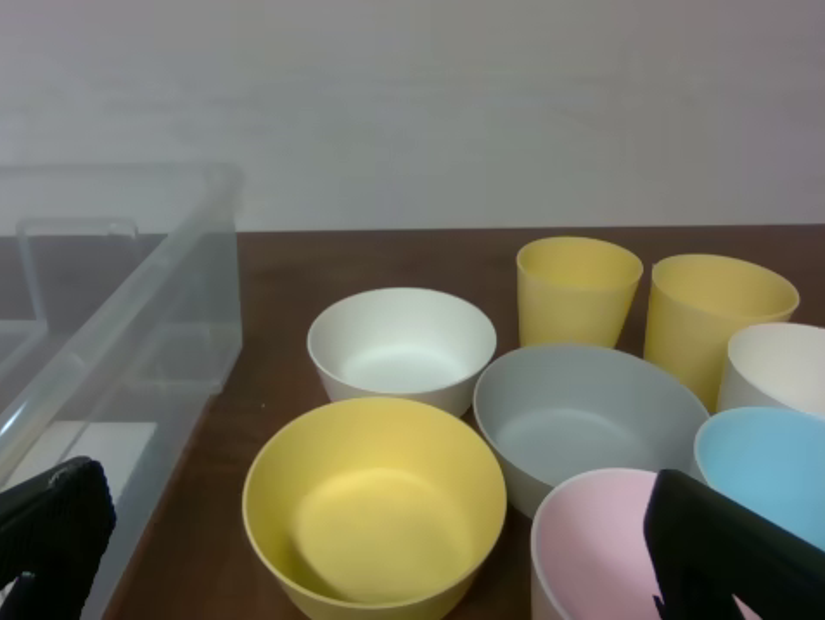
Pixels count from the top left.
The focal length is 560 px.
- Which half of the photo, right or left, would you crop off to get rid of the part of the container near (31, 302)?
- left
- Would moving the light blue cup near (787, 463) leftward in the camera view bring it horizontally closer to the white cup near (400, 342)?
- yes
- Would the claim 'the light blue cup near (787, 463) sits to the left of the pink cup near (592, 561) from the camera's view' be a mistake?
- yes
- If you scatter-plot the objects' pixel coordinates on matplotlib's default y-up axes without inverting them, which of the pink cup near (592, 561) or the light blue cup near (787, 463) is plotted higher?
- the pink cup
- If the arm must grab whichever item is horizontally nearer the left edge of the image, which does it take, the pink cup near (592, 561) or the white cup near (400, 342)?
- the white cup
